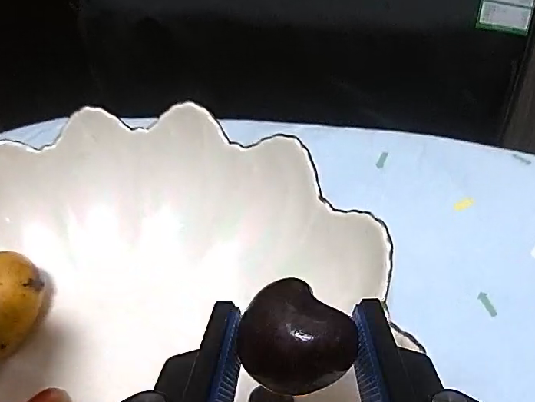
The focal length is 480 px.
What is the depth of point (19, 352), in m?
0.222
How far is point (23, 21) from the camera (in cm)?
40.5
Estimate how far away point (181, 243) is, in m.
0.253
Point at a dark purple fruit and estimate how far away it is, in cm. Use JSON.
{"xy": [295, 341], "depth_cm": 10.5}
